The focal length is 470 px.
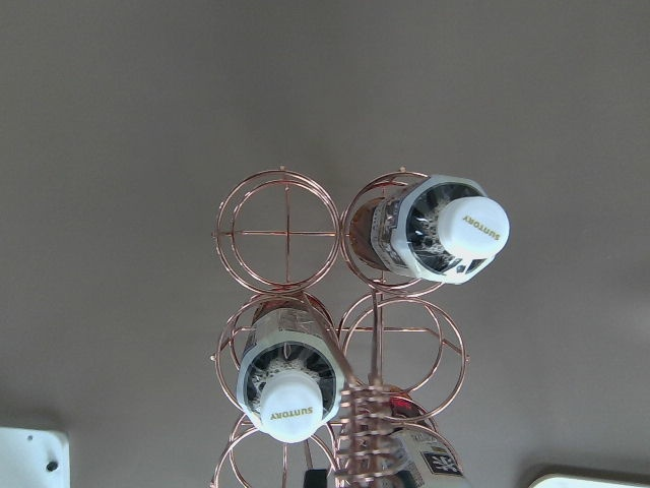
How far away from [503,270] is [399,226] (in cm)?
28.6

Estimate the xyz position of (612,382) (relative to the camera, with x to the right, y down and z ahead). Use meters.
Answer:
(0.317, 0.150, 0.519)

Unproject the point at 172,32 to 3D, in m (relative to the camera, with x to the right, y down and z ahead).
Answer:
(-0.171, -0.239, 0.526)

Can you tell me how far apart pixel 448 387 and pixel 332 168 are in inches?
10.90

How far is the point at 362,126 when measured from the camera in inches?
20.47

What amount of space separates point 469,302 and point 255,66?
1.156ft

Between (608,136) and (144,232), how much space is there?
522mm

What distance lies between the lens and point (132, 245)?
1.764 feet

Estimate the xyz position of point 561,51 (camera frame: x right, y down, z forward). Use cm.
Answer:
(25.3, -21.0, 50.7)

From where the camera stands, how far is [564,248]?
0.515 m

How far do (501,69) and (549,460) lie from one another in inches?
17.09

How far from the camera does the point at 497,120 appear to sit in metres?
0.513

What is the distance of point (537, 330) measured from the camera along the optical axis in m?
0.521

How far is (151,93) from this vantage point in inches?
20.84

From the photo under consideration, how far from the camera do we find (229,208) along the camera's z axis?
0.531 meters

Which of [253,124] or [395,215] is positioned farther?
[253,124]

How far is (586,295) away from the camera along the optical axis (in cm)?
51.6

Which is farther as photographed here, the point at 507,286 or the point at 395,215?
the point at 507,286

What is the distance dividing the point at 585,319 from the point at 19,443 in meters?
0.654

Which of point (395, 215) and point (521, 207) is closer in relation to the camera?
point (395, 215)

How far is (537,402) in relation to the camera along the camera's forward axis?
0.524m
